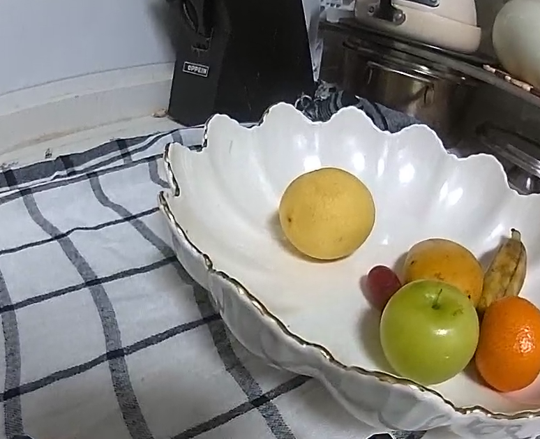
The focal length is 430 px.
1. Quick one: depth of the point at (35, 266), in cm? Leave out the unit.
24.4
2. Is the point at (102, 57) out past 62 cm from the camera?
No
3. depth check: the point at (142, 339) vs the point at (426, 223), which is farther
point at (426, 223)
